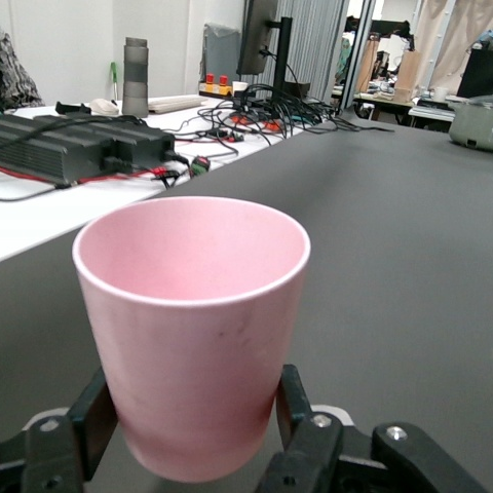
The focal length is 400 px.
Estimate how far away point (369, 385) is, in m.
0.28
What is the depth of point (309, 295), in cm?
37.6
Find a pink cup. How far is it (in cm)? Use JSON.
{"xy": [191, 279], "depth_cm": 16.3}
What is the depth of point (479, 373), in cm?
30.1
